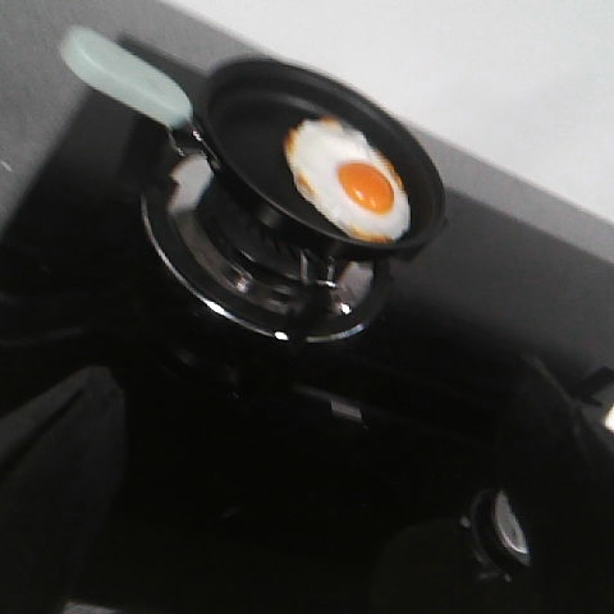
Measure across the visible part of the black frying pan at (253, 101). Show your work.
True size ≈ 15.5 cm
Edges: (205, 84), (427, 240)
Size in pixels = √((427 − 205)² + (240 − 84)²) = 271 px
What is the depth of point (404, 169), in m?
0.431
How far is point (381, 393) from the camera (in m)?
0.390
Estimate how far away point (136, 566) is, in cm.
26.0
